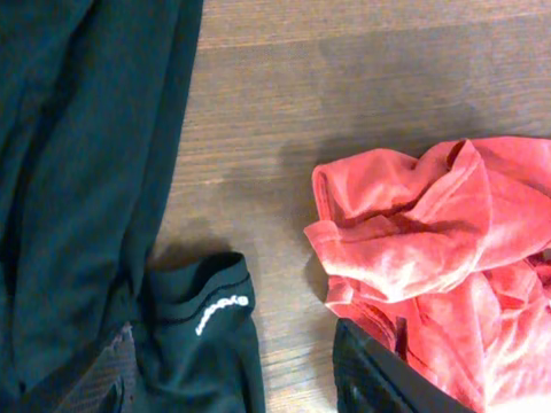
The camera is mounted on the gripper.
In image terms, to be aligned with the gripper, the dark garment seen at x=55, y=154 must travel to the right.
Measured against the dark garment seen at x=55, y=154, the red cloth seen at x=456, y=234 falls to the right in the image.
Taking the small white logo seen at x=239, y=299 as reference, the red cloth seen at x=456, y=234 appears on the right side in the photo.
